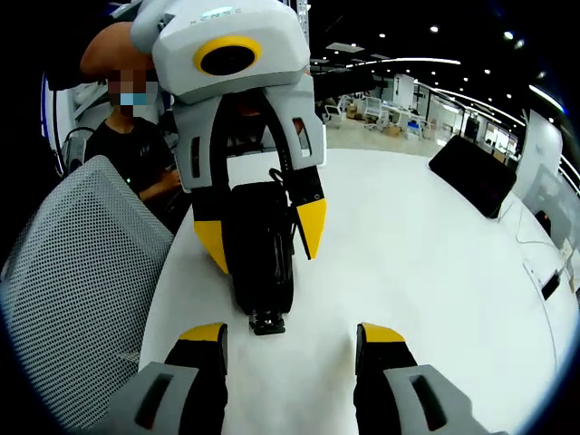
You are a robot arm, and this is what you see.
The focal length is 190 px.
Which has the lower depth value, the surface at 384,275 or the surface at 302,331? Reply in plain English.
Answer: The closer one is the surface at 302,331.
From where the camera is, is the surface at 140,275 the more distant one compared to the surface at 432,304?
Answer: yes
Is the surface at 260,164 nearer to the camera than the surface at 360,143, or the other way round? Reply in plain English.
Answer: Pretty sure it's the surface at 260,164.
Need depth of the surface at 439,263 from the camera. Reply in plain English.
Answer: It's roughly 177 millimeters from the lens.
